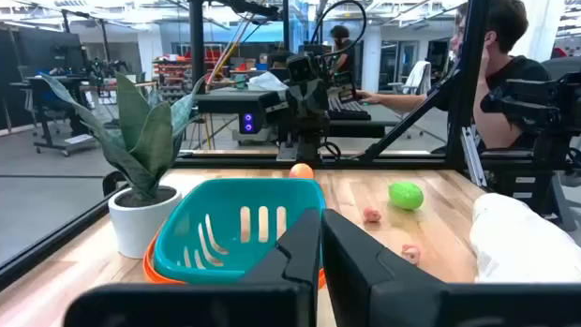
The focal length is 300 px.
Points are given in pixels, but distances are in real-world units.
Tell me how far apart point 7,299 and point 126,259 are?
124 mm

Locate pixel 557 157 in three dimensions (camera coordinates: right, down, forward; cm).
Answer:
(56.3, -1.2, 63.0)

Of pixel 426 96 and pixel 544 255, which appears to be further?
pixel 426 96

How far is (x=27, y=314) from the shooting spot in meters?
0.324

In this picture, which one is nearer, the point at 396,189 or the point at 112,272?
the point at 112,272

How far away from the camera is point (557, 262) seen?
0.295 metres

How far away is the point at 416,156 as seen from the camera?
2.588 feet

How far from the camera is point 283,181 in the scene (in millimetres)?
448

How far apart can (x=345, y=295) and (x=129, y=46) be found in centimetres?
521.9

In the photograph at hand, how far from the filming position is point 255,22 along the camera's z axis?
3.998ft

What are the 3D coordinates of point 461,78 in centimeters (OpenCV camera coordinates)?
(39.0, -19.5, 68.8)

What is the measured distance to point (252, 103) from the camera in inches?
39.72

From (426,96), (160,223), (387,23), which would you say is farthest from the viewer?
(387,23)

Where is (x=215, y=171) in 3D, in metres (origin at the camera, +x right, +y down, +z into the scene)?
(-0.183, 0.021, 0.738)

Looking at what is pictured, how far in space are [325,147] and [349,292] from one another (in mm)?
763

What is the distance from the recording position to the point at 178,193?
0.446 metres

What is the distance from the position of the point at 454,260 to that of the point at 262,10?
1.073 meters

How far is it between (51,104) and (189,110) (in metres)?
3.958

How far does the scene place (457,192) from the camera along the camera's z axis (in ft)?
2.030

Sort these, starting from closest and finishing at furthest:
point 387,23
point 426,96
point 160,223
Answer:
point 160,223 < point 426,96 < point 387,23

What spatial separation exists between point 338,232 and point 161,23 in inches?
201.69

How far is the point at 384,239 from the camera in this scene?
18.23 inches

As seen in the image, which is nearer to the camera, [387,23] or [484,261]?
[484,261]
